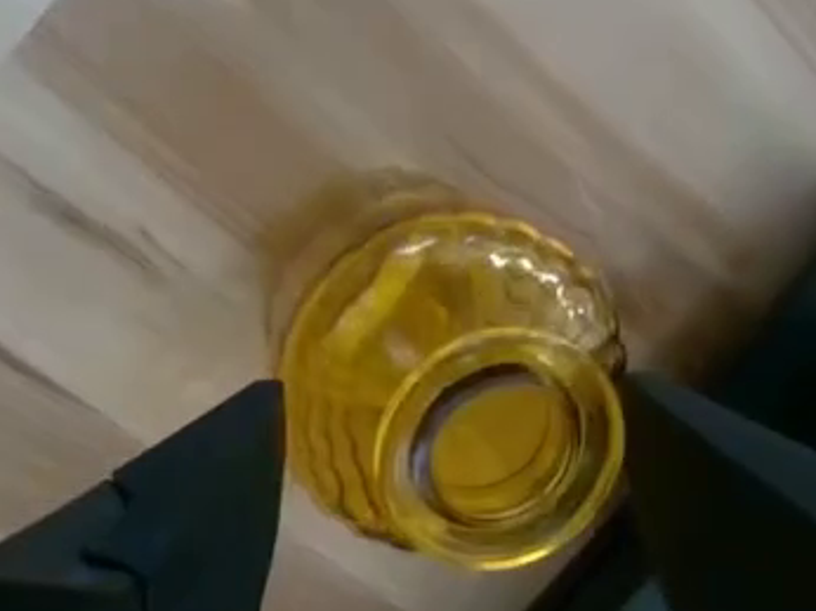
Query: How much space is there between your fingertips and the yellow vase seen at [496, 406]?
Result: 1.2 cm.
